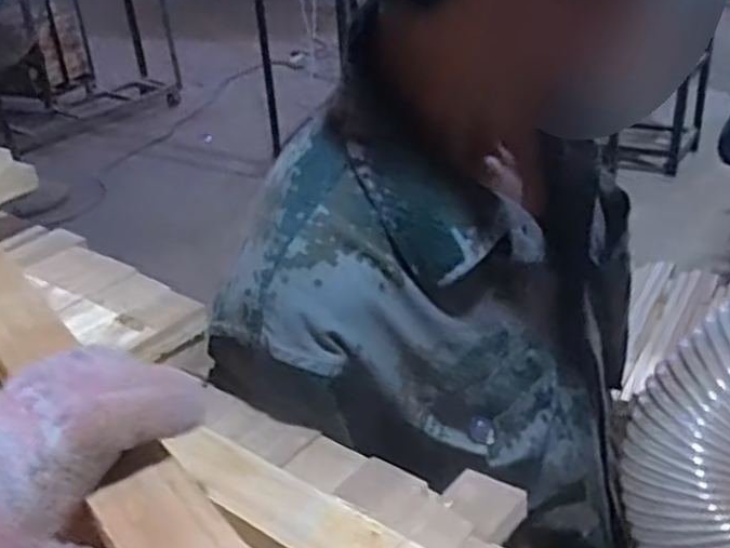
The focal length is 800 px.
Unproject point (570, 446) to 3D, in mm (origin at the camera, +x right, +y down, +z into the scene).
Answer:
(165, 140, 656)

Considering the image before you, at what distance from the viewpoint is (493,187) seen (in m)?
0.556

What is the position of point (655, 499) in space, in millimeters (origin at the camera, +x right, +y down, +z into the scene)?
(251, 196, 705)

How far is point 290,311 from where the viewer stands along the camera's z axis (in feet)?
1.610

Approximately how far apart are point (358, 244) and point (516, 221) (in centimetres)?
11.2

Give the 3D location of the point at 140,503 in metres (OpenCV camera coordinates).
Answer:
(-0.092, 0.094, 0.320)

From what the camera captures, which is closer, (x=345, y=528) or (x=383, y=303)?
(x=345, y=528)

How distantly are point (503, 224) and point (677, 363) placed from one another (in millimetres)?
246

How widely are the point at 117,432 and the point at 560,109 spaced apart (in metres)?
0.359

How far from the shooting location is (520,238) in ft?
1.792

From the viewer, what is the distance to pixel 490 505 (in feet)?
1.583

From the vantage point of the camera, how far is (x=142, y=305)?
54.5 centimetres

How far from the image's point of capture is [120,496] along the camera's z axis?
32.5 cm

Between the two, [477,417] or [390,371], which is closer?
[390,371]

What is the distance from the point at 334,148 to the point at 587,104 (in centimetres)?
17.0

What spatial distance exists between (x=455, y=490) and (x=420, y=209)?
17.6 centimetres

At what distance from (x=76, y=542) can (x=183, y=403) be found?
0.247 ft

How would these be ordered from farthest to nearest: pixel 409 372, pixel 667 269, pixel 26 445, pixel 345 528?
pixel 667 269 → pixel 409 372 → pixel 345 528 → pixel 26 445

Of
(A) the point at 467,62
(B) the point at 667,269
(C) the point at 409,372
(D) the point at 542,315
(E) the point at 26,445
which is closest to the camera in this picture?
(E) the point at 26,445

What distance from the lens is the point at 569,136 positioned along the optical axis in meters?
0.556

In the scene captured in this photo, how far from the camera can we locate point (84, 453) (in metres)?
0.316

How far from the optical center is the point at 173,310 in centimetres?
53.6

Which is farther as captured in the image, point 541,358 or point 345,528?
point 541,358
